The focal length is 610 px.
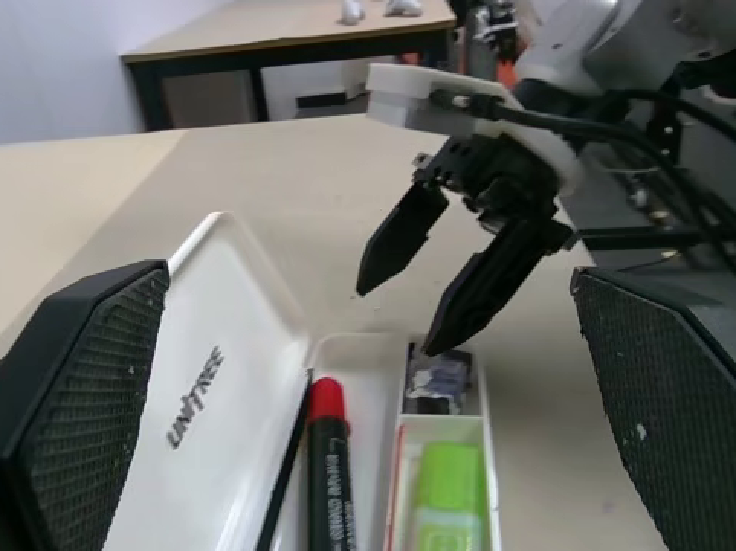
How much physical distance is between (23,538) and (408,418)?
22.0 centimetres

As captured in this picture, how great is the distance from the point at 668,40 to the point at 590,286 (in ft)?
0.702

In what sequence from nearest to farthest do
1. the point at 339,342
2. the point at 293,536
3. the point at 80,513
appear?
the point at 80,513 → the point at 293,536 → the point at 339,342

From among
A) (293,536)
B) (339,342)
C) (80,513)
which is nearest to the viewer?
(80,513)

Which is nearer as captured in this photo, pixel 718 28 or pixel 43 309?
pixel 43 309

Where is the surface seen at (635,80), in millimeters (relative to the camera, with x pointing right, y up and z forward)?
(120, 88, 272)

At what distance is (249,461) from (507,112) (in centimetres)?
18.2

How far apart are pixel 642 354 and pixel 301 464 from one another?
0.205 metres

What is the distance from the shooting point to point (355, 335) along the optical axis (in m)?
0.328

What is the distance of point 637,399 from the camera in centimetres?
8.6

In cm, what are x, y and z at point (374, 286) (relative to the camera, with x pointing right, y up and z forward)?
(0.3, -0.6, 33.8)

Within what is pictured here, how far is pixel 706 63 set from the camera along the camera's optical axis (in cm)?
28.8

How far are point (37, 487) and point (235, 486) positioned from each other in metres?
0.203

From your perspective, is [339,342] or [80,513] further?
[339,342]

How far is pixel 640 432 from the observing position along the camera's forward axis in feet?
0.281

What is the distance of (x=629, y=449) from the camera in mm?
89

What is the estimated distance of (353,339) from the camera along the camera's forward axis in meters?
0.328

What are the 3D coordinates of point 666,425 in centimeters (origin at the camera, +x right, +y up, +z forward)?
(3.8, -1.9, 7.9)

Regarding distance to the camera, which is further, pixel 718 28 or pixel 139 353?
pixel 718 28

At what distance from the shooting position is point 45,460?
59 millimetres

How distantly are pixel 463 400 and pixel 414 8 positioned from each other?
0.990 m

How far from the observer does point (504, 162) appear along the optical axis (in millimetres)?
264

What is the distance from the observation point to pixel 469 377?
0.299 m
